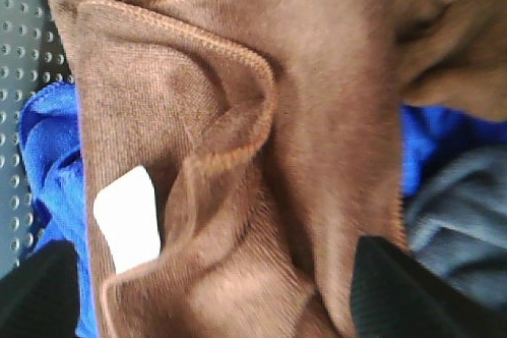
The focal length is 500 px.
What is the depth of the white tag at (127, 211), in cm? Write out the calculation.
True span: about 3.4 cm
Edges: (115, 180), (148, 261)
Apparent span = sqrt((148 - 115)^2 + (261 - 180)^2) = 87 px
Distance = focal length * true span / apparent span = 500 * 3.4 / 87 = 19.5 cm
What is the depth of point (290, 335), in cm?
17.4
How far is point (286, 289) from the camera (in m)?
0.175
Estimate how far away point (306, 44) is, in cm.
19.2
